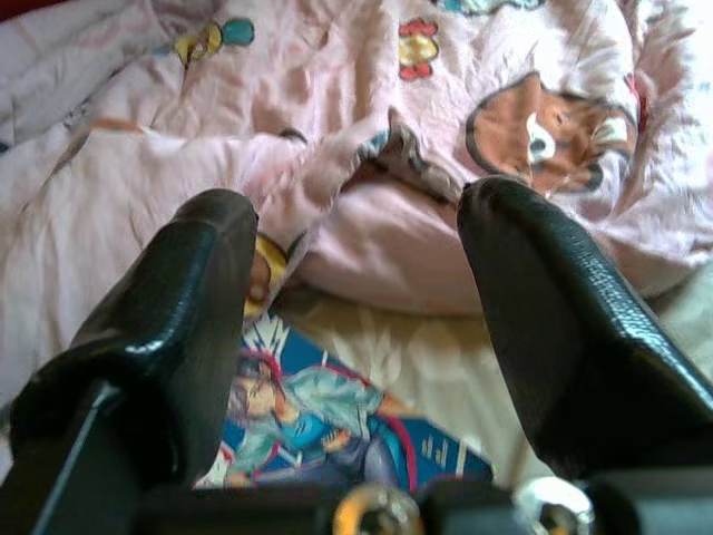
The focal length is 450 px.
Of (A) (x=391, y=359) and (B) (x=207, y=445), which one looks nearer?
(B) (x=207, y=445)

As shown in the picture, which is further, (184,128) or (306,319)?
(184,128)

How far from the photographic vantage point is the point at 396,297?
1.196 feet

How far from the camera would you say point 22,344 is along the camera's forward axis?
27.5 cm

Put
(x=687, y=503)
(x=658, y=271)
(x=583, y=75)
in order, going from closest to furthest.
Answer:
(x=687, y=503), (x=658, y=271), (x=583, y=75)

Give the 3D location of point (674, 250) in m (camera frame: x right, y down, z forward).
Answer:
(0.263, -0.011, 0.360)

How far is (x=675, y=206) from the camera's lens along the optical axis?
39.5 cm

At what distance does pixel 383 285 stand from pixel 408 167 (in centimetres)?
9.9

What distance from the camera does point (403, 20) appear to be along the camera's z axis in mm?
598

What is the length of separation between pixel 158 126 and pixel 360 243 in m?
0.28

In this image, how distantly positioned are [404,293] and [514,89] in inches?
12.56

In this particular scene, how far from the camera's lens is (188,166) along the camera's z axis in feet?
1.12

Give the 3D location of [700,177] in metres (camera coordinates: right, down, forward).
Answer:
(0.327, -0.081, 0.413)

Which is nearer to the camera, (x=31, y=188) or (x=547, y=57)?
(x=31, y=188)

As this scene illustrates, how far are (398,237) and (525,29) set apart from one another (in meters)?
0.44

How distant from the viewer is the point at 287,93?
1.679 ft

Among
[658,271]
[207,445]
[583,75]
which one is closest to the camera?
[207,445]

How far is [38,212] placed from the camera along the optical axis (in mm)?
310

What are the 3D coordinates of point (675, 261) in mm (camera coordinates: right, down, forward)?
(259, -2, 353)

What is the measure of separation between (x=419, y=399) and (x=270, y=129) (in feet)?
1.03

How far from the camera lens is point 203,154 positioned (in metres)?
0.35

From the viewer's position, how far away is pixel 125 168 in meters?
0.33

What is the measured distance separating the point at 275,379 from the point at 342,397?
0.173ft
